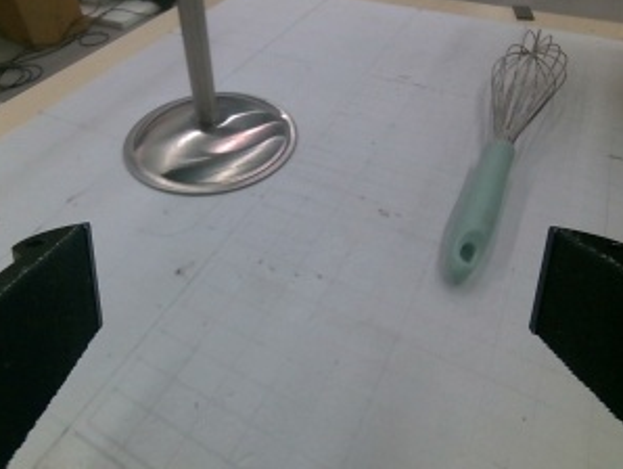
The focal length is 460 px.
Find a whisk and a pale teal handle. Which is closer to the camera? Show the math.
Whisk: pixel (529, 68), depth ≈ 46.1 cm
Pale teal handle: pixel (471, 222), depth ≈ 28.1 cm
Depths: 28.1 < 46.1
Answer: pale teal handle
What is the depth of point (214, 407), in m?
0.23
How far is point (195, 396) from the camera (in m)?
0.23
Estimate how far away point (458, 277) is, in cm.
27.3
